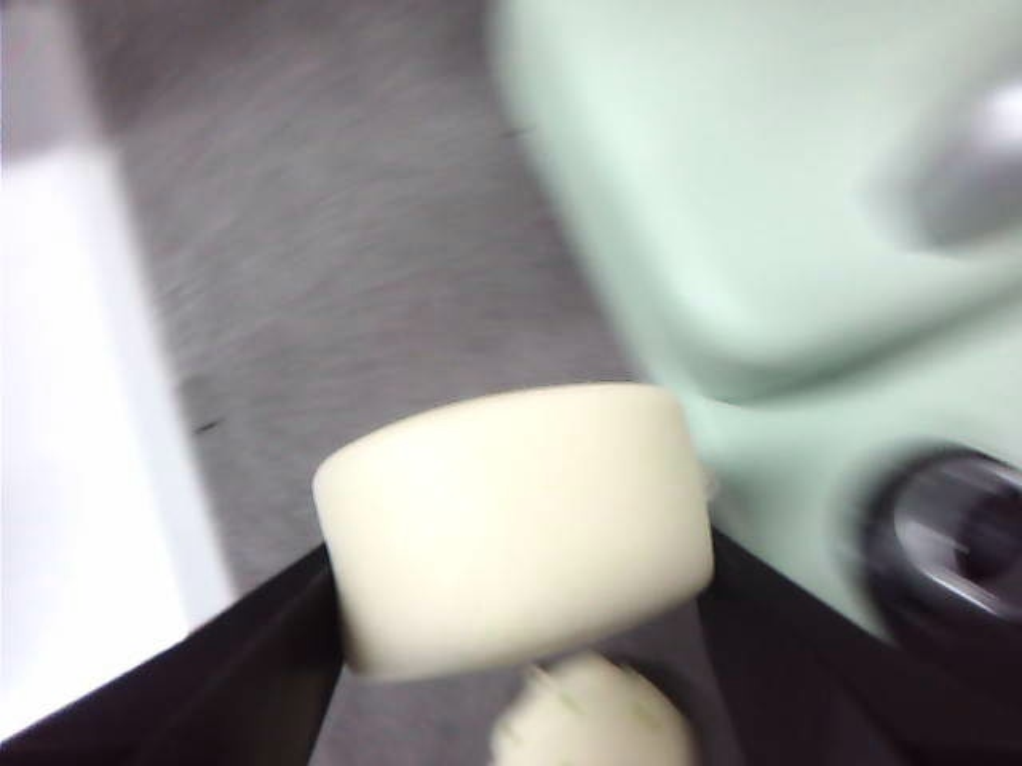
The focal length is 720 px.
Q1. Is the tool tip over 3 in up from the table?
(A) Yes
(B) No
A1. A

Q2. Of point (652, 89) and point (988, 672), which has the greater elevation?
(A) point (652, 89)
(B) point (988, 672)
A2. A

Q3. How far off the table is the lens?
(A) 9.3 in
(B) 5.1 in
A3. A

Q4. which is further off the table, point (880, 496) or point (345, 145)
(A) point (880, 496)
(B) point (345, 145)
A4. A

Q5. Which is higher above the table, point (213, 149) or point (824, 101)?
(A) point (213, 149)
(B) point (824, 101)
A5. B

